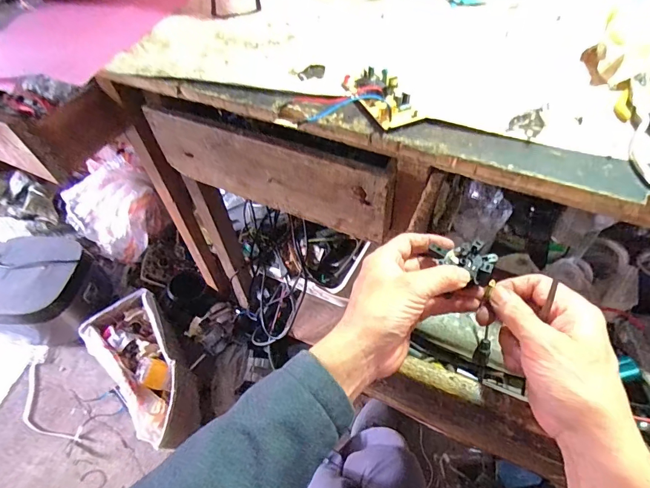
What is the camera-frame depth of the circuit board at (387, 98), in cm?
42.2
